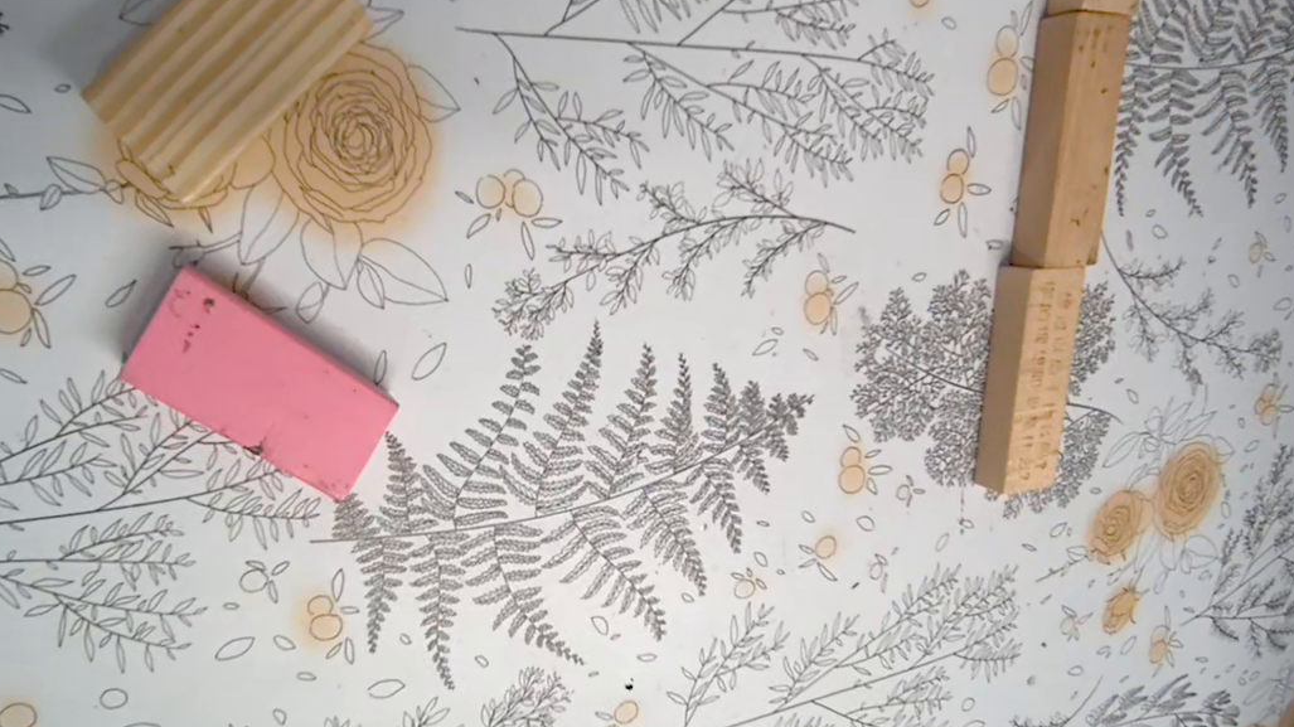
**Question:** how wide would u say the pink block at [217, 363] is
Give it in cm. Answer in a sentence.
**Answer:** The physical width of the pink block at [217, 363] comes out to 2.8 centimetres.

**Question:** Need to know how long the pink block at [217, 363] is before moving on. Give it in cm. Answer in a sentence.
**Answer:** Judging from the image, the pink block at [217, 363] is about 5.9 centimetres long.

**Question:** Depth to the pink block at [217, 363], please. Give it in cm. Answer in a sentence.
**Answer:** In camera coordinates, the pink block at [217, 363] has a depth of 20.1 centimetres.

